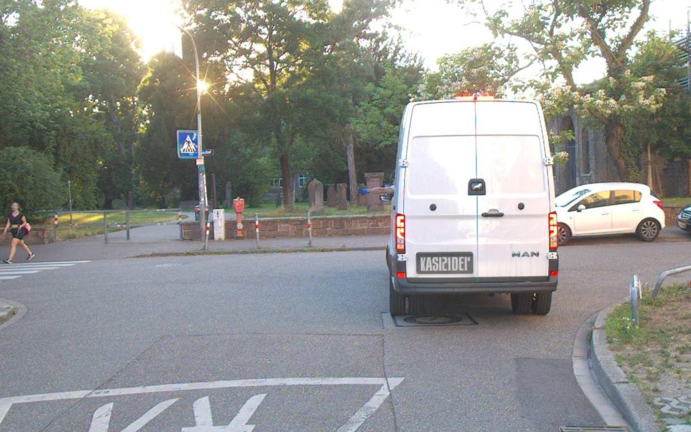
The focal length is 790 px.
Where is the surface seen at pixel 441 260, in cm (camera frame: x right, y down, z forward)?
(110, 48, 906)

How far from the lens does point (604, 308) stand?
10.5 metres

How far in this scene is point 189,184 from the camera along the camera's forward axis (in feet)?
220

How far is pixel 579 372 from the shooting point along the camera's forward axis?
6.92 meters

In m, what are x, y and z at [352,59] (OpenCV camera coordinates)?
(0.46, -9.07, 48.13)

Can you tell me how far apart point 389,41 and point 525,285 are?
60255mm

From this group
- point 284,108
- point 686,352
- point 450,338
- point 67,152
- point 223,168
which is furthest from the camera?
point 223,168

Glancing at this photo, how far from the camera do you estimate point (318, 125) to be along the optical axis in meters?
40.7

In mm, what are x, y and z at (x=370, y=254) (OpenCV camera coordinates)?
(608, 900, 19555)

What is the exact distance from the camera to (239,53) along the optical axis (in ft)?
135

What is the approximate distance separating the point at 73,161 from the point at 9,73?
33.1 feet

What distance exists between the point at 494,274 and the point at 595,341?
1326 mm

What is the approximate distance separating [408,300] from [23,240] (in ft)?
52.3

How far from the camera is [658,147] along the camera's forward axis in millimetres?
35834

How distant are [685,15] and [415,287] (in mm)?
19505

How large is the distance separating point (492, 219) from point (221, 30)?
111 feet

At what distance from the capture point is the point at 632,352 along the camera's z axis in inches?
282

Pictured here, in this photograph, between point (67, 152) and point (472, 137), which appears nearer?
point (472, 137)

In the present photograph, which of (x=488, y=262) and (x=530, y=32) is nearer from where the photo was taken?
(x=488, y=262)

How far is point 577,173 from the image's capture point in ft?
138

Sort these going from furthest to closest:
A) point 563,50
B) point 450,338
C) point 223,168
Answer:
point 223,168
point 563,50
point 450,338

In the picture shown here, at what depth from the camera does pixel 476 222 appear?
8.97m

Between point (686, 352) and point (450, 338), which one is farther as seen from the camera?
point (450, 338)
